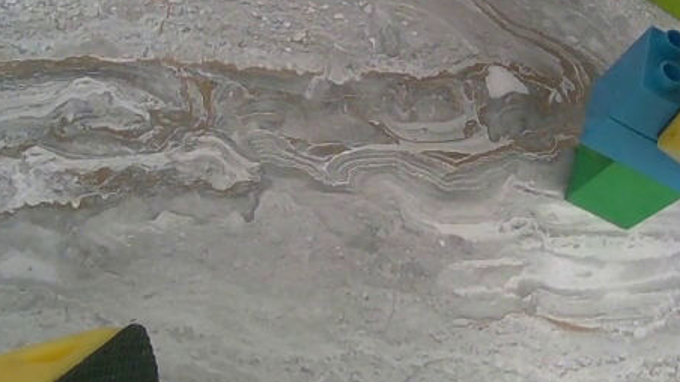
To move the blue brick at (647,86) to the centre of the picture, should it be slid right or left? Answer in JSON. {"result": "left"}
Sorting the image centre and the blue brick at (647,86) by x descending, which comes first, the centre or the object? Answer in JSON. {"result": "the object"}
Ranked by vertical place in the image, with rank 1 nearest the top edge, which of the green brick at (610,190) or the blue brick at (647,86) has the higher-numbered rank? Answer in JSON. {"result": "the green brick"}
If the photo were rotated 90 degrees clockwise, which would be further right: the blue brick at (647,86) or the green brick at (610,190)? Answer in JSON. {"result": "the blue brick"}
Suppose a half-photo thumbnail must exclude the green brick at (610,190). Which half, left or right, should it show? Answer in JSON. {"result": "left"}
